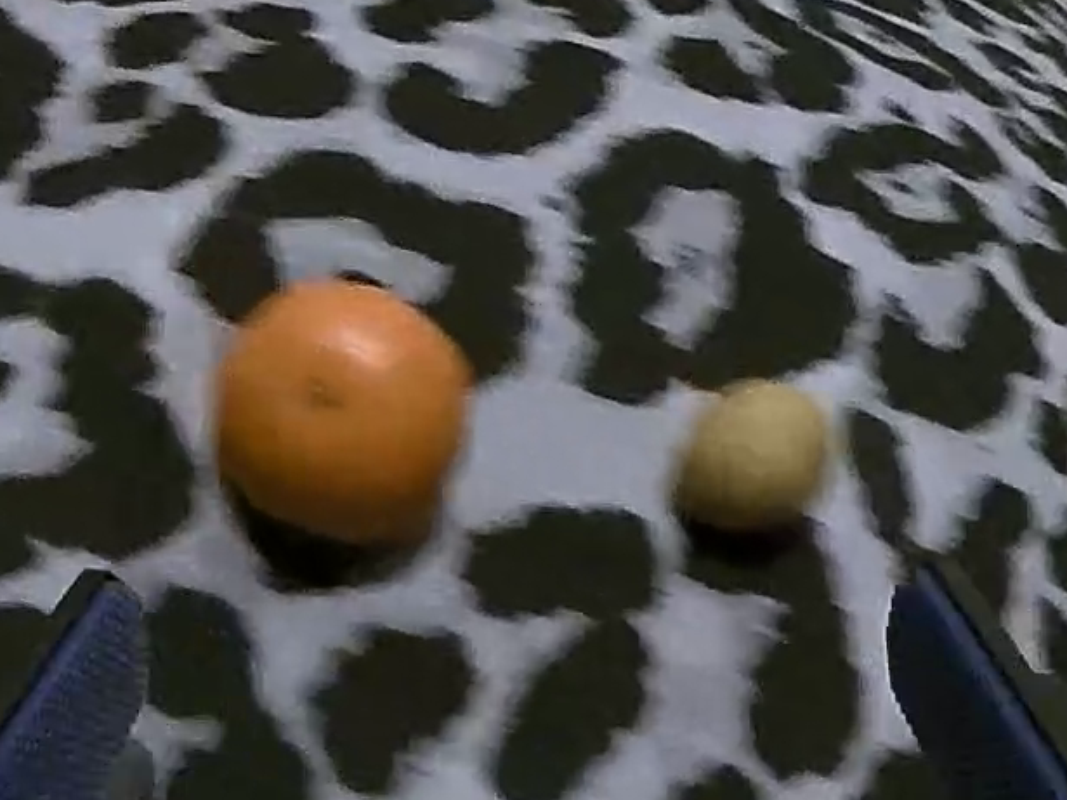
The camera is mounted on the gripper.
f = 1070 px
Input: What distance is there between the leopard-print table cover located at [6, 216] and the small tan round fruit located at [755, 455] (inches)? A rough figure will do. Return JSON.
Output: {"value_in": 6}
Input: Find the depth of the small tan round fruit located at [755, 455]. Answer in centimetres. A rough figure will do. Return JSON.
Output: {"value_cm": 17}
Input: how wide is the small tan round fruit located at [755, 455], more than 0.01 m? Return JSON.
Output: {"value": true}
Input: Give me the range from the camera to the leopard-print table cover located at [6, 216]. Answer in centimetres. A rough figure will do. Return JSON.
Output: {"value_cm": 19}
